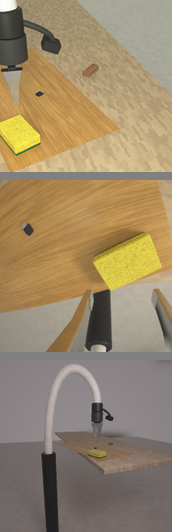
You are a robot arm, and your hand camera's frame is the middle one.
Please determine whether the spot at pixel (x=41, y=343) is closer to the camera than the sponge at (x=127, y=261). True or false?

false

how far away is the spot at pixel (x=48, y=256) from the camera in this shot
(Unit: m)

0.265 metres

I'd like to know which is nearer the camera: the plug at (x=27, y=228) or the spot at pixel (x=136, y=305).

the plug at (x=27, y=228)

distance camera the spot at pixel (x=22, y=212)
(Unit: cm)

23.3 centimetres

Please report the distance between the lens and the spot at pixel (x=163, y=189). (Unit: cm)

17.0 centimetres

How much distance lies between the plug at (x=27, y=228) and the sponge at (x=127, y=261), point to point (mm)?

206 millimetres

